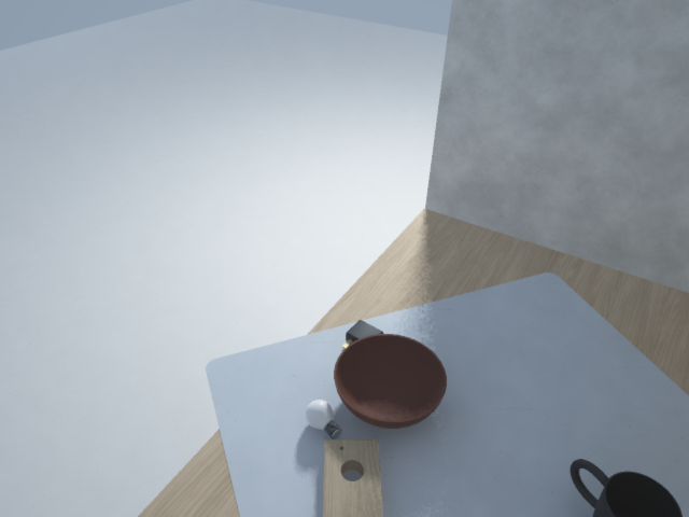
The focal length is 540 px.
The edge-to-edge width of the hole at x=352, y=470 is 1 inch.
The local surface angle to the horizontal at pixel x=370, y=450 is 0°.
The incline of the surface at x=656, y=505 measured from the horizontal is 86°.
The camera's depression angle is 38°.
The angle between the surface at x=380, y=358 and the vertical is 41°.
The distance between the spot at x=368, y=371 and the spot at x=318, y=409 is 4 inches.
